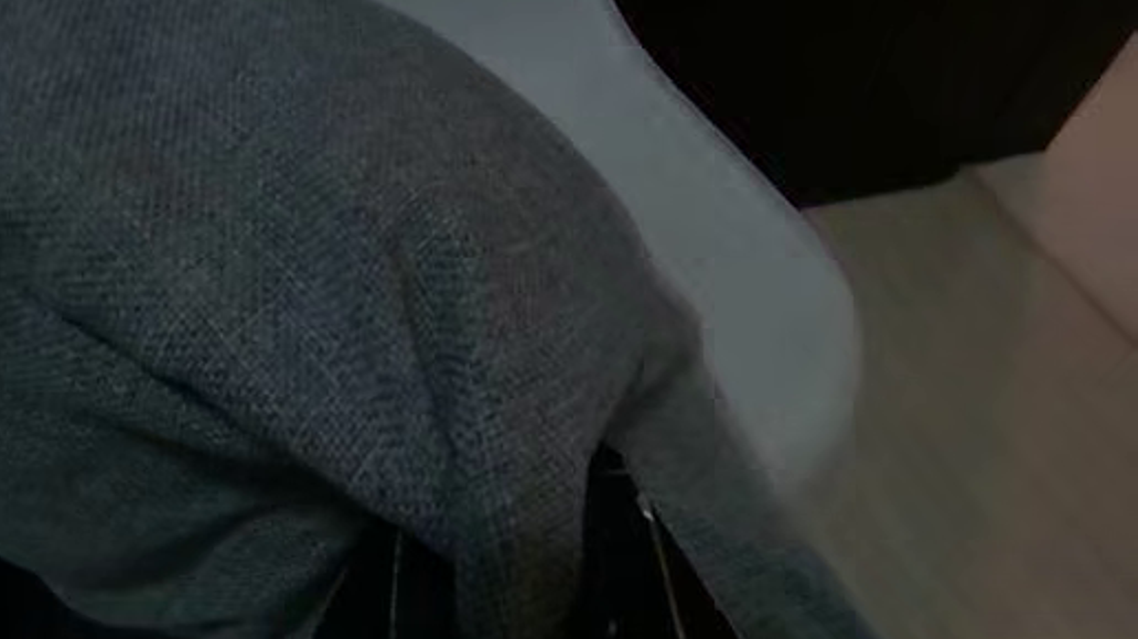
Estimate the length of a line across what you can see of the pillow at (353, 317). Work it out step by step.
Real size ≈ 9.8 cm
Opposite edges: (87, 614), (537, 114)
Apparent size = √((537 − 87)² + (614 − 114)²) = 673 px
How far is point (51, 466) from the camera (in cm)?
10.7
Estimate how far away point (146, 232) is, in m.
0.088
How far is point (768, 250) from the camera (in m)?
0.547
